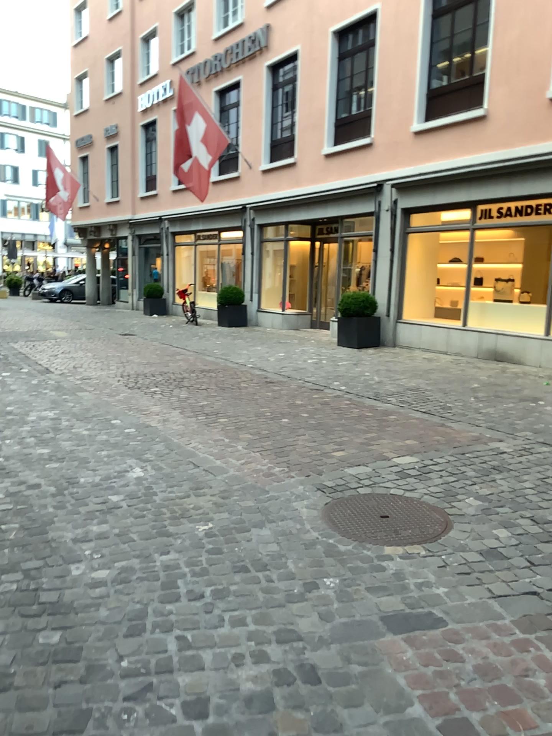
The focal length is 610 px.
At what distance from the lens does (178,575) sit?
2723mm

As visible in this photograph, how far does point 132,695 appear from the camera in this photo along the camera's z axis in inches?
76.2

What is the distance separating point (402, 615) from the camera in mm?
2459

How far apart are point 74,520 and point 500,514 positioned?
236cm

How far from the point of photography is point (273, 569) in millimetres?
2828

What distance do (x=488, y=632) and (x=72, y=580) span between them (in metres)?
1.72

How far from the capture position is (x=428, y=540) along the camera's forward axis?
3.15 metres

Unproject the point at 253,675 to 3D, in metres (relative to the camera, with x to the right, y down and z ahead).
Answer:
(-0.07, 1.06, 2.06)

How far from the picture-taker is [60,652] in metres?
2.13

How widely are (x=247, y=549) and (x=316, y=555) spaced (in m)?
0.34

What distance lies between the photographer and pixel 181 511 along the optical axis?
3461mm

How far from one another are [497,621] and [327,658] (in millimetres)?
739

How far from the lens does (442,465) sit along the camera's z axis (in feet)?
14.3

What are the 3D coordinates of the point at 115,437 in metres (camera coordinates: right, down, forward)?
(-1.29, 0.62, 4.93)

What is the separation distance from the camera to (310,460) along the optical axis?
4.50 meters

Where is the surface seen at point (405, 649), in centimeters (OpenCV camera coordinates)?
(48, 106, 222)

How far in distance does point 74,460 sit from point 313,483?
169 centimetres
